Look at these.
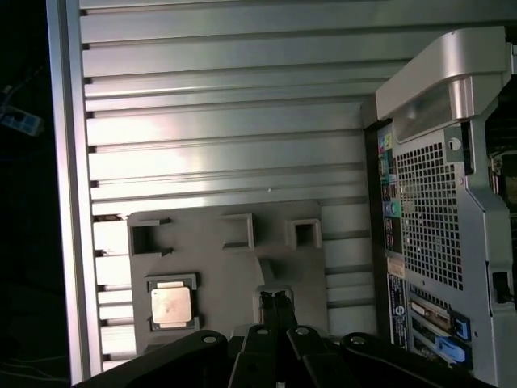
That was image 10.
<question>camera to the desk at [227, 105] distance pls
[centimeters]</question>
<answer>36.8</answer>
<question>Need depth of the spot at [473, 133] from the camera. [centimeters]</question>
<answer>21.8</answer>
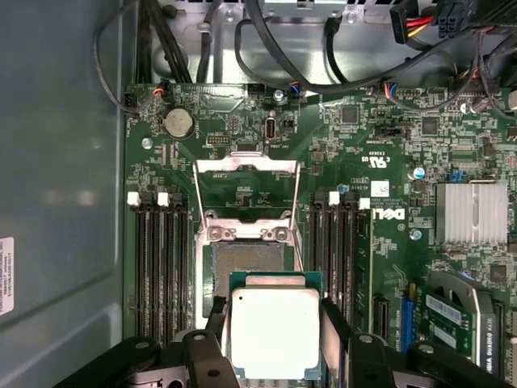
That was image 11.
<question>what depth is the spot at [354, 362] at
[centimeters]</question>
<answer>9.0</answer>
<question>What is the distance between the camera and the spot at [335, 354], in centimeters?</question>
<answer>12.0</answer>
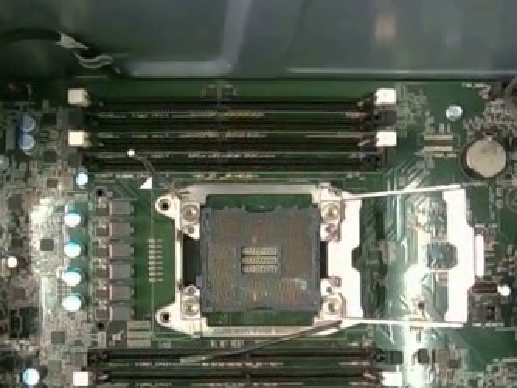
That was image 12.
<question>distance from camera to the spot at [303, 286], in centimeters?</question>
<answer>30.7</answer>
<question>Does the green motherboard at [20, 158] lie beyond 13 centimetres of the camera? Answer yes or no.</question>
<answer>yes</answer>
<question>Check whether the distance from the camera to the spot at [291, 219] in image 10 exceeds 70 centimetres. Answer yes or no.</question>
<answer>no</answer>
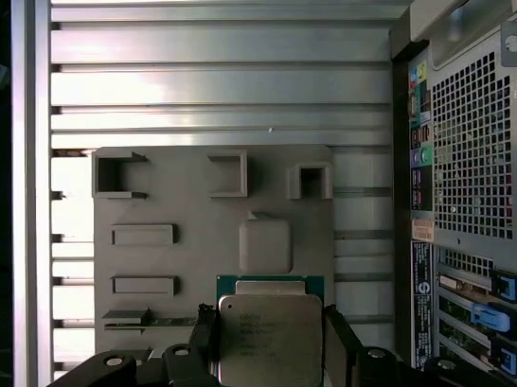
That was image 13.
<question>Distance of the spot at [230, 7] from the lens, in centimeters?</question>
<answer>34.8</answer>
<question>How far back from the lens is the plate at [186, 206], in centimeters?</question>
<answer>33.6</answer>
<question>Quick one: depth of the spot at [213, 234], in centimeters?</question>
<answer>33.7</answer>
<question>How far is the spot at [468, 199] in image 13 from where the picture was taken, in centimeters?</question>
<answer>24.9</answer>
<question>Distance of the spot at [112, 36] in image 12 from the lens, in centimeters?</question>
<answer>27.3</answer>
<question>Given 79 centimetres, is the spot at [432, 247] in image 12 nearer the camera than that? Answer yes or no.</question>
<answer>yes</answer>
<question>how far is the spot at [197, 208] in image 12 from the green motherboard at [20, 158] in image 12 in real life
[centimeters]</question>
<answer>9.3</answer>
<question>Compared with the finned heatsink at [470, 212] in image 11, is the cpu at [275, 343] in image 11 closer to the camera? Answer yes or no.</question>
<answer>yes</answer>
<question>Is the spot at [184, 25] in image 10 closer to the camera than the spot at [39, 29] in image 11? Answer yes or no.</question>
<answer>no</answer>
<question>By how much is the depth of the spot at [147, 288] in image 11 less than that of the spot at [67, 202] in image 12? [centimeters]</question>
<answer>7.1</answer>
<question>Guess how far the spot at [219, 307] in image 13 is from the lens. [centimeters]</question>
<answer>15.2</answer>
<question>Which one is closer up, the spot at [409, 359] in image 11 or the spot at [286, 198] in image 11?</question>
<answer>spot at [409, 359] in image 11</answer>
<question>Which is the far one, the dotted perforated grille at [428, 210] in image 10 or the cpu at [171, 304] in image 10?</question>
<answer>cpu</answer>
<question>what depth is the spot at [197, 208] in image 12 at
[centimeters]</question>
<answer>30.5</answer>
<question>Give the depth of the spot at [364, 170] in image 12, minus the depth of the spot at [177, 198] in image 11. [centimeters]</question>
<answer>10.5</answer>
